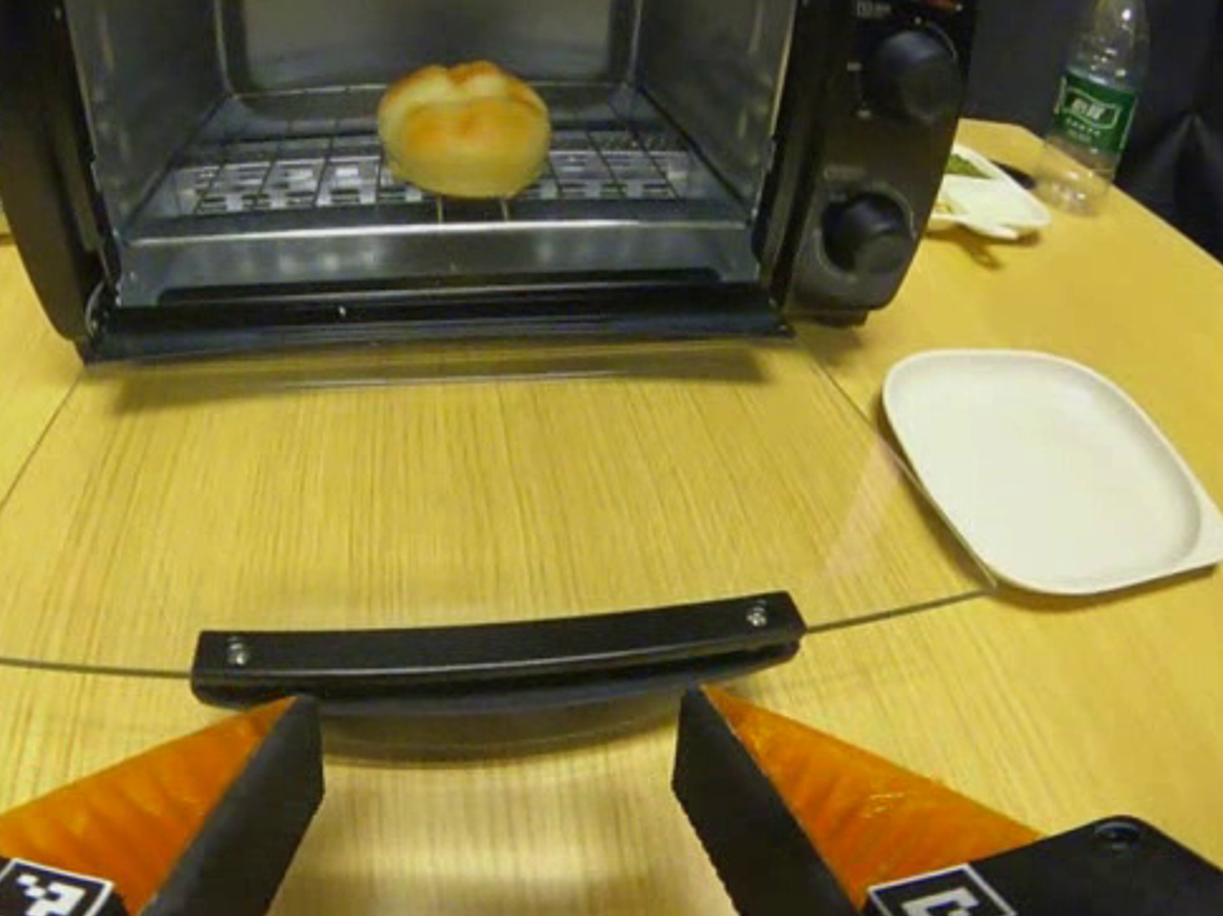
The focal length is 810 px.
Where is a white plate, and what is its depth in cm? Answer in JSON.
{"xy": [1060, 483], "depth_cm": 24.1}
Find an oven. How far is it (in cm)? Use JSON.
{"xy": [735, 34], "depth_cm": 26.8}
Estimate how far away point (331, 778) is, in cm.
16.4
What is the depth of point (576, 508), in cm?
23.6
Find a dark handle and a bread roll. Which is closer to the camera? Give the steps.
Dark handle: pixel (666, 647), depth ~ 16.0 cm
Bread roll: pixel (465, 117), depth ~ 26.2 cm
Compare the depths: 16.0 < 26.2
Answer: dark handle
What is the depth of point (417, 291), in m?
0.277
